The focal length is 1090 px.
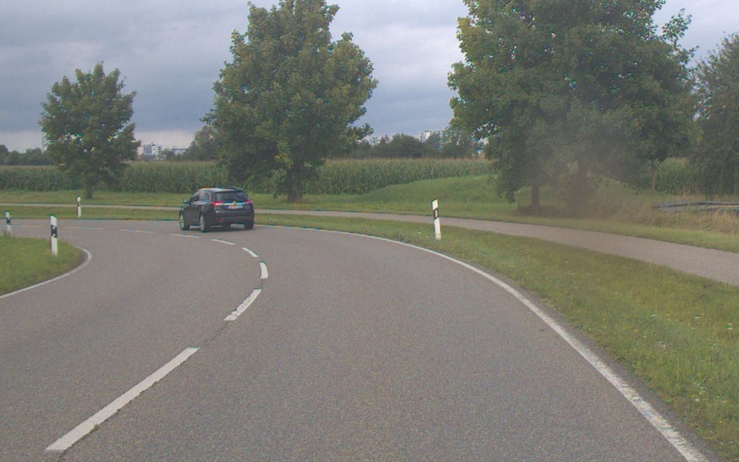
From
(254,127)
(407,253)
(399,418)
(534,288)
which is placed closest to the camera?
(399,418)

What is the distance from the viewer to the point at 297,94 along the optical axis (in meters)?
55.7

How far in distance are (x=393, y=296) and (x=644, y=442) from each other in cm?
843

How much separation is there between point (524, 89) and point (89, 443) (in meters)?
34.7

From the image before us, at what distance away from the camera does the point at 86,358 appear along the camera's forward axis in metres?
9.91

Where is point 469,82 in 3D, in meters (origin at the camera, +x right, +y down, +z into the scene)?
(3.74, -5.31, 40.82)

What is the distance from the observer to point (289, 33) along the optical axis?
57.5 meters

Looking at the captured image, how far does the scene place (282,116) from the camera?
57822 millimetres

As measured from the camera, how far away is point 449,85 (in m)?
42.6

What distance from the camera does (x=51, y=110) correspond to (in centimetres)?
6940

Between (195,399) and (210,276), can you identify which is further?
(210,276)

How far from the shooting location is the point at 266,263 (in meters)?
22.1

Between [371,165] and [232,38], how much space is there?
67.6ft

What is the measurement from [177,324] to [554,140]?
27.7 meters

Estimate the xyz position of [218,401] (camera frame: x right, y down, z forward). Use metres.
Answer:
(-1.05, 1.13, 7.81)

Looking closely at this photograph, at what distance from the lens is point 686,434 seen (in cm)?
645

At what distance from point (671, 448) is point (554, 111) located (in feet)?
106

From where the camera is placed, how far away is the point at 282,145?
55280mm

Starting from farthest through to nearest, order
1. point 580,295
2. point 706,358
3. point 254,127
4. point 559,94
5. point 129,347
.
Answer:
point 254,127
point 559,94
point 580,295
point 129,347
point 706,358

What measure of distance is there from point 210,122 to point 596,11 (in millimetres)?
25856

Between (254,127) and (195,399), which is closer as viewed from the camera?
(195,399)

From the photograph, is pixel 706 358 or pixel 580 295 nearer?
pixel 706 358

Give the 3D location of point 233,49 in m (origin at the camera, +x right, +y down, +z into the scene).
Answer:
(-7.24, -9.22, 58.65)
